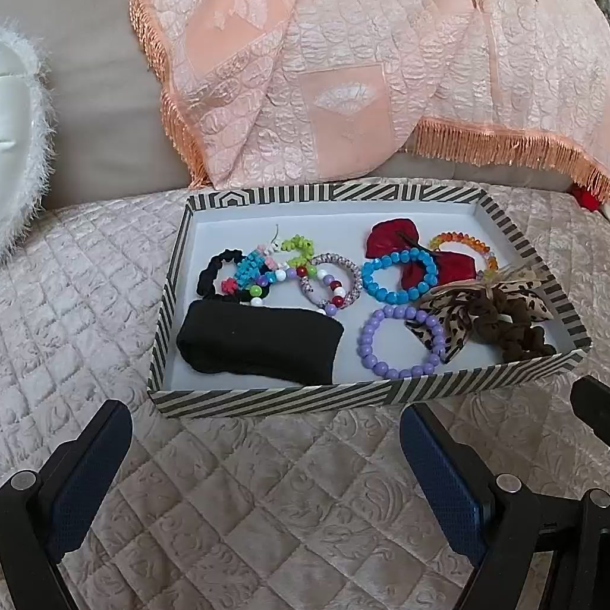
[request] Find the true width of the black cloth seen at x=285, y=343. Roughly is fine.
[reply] about 5 cm
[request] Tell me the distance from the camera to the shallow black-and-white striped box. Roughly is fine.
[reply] about 21 cm
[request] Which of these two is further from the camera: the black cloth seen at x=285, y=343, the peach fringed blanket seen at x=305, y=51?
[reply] the peach fringed blanket
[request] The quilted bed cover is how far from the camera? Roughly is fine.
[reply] about 18 cm
